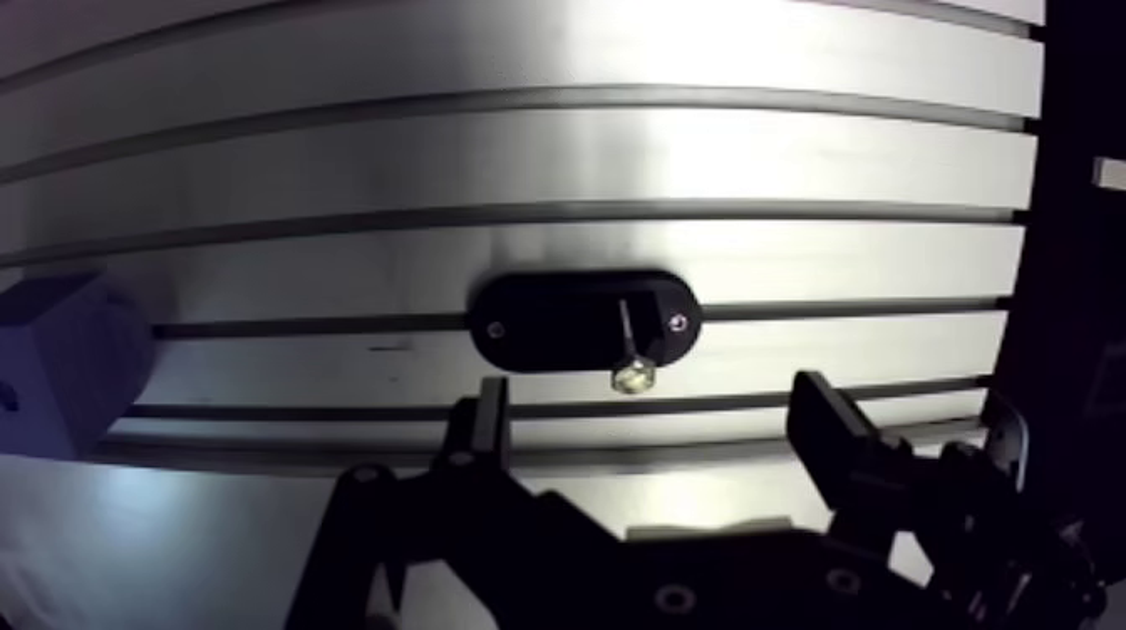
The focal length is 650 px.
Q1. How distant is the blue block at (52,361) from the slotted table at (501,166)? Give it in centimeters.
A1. 23.3 cm

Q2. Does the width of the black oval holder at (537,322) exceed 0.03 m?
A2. Yes

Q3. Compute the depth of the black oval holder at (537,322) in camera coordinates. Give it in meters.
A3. 0.282 m

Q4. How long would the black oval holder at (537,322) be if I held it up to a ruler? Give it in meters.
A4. 0.105 m

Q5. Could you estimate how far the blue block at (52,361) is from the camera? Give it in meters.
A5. 0.241 m

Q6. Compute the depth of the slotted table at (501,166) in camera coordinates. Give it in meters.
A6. 0.268 m

